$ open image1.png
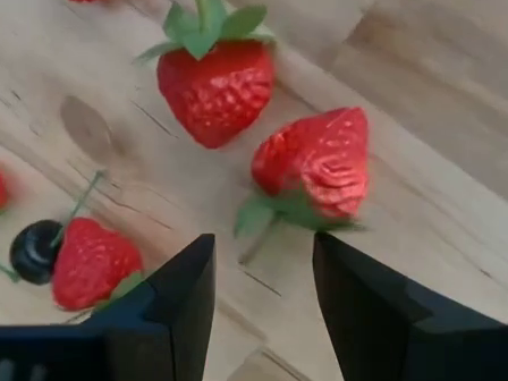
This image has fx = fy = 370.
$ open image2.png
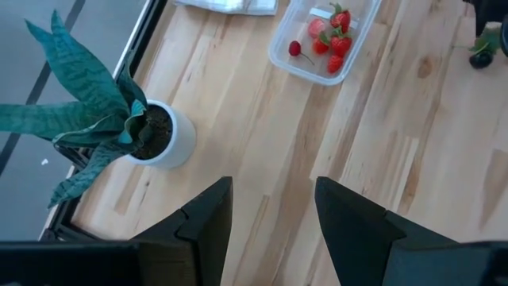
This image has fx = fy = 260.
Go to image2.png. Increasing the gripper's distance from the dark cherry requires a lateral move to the left.
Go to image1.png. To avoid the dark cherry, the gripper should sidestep right.
